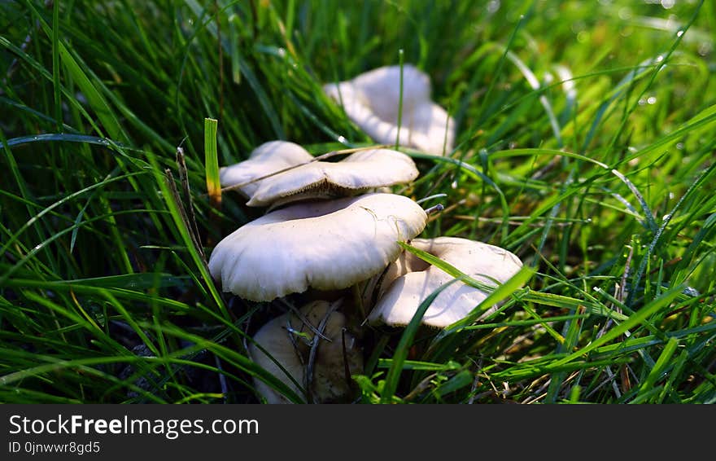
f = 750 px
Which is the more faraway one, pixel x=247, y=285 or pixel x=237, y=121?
Pixel x=237, y=121 lies farther out.
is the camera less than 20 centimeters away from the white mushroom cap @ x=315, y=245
No
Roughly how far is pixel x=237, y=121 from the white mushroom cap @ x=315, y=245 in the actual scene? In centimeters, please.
The distance is about 12.5 centimeters.
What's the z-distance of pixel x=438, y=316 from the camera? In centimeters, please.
It's 24.8 centimeters away.
